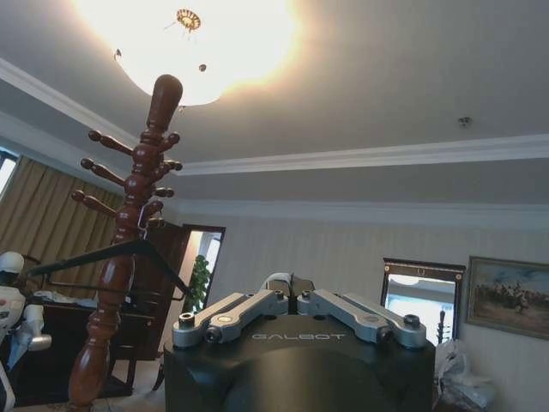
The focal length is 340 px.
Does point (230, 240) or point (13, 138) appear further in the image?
point (230, 240)

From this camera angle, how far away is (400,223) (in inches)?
138.66

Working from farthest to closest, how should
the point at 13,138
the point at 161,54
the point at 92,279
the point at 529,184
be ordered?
the point at 92,279, the point at 13,138, the point at 529,184, the point at 161,54

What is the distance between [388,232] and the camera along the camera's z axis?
3.559 m

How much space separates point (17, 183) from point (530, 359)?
543.7 centimetres

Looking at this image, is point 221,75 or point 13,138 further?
point 13,138

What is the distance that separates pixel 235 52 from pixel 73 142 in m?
2.854

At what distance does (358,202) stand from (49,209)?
3851mm

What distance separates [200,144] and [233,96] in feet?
3.677

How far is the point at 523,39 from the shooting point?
154.5 centimetres

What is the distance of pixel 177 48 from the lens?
156.5 centimetres

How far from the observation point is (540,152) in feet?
7.126

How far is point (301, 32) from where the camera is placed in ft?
5.864

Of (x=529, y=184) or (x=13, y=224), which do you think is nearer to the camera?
(x=529, y=184)

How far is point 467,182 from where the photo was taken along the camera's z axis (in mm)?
2750

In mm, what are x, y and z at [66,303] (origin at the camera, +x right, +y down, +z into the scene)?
(-1742, 807, 2850)

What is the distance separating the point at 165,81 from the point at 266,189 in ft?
10.229

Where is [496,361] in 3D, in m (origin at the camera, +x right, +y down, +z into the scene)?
(1.843, 1.246, 2.715)

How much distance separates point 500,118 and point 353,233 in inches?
76.12

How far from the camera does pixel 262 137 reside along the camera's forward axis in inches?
121.95

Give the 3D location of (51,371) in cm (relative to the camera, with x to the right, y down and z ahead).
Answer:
(-184.6, 136.6, 280.5)

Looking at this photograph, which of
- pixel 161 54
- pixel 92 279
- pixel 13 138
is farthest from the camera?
pixel 92 279

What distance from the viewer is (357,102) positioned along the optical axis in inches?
89.62
